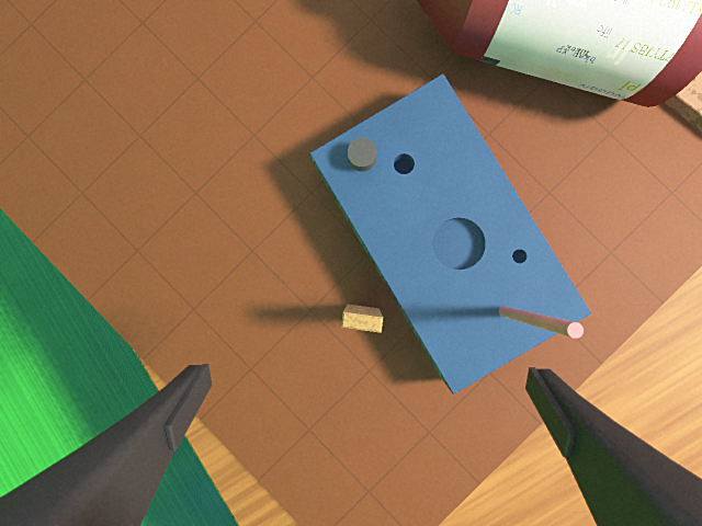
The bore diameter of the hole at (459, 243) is 2.7 cm.
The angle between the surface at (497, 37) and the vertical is 16°.
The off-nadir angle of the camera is 2°.
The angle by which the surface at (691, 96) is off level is 1°.
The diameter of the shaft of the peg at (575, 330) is 0.5 cm.
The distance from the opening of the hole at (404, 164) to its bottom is 1.1 cm.
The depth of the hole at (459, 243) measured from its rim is 0.6 cm.
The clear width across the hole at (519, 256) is 0.7 cm.
